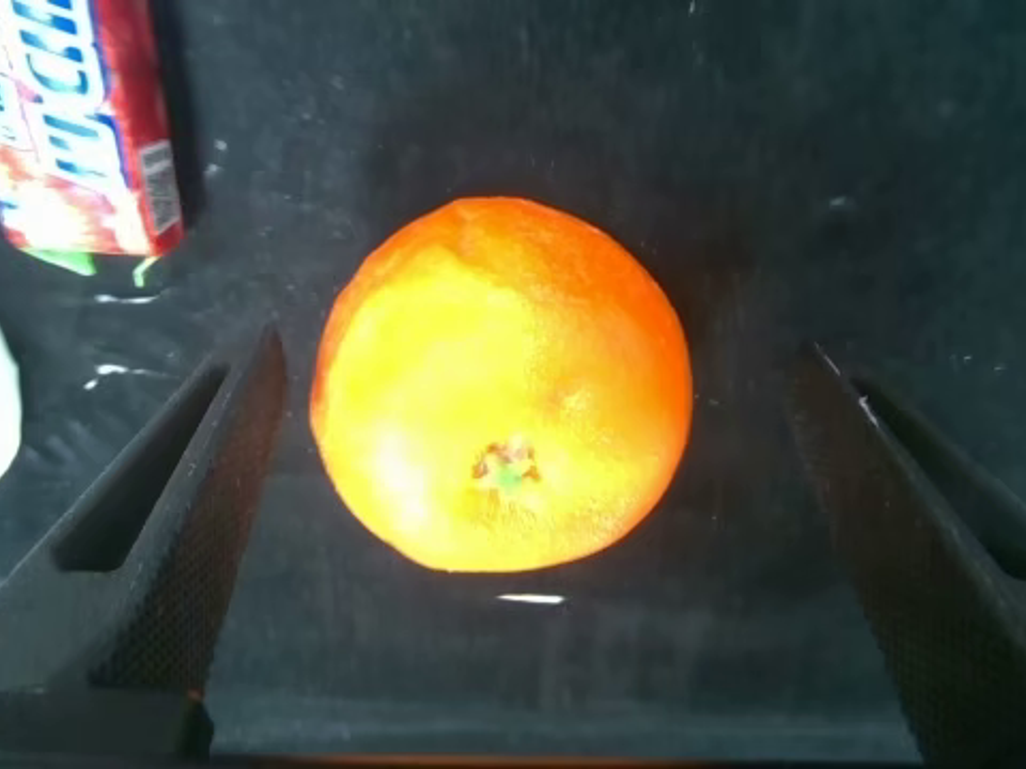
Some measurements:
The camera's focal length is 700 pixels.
Prompt: Jaw opening for the orange near 503,385?
A: 47 mm
B: 67 mm
Response: B

Prompt: Estimate the camera's range to the orange near 503,385.
A: 239 mm
B: 112 mm
Response: B

Prompt: Can you estimate how far the orange near 503,385 is from the candy near 65,118?
A: 90 mm
B: 43 mm
Response: A

